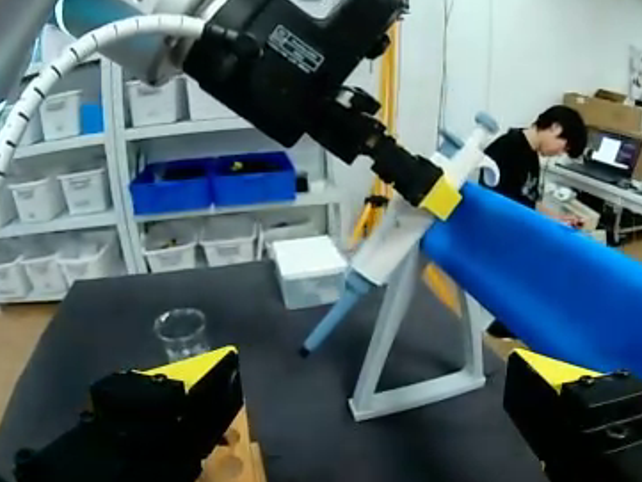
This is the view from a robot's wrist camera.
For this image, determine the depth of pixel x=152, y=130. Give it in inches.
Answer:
64.6 in
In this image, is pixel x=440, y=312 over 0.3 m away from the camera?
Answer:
Yes
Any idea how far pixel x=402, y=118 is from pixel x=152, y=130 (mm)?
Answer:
1593 mm
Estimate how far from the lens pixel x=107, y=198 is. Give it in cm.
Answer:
180.7 cm
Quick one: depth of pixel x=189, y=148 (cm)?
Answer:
220.1 cm
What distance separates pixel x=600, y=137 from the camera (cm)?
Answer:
162.3 cm
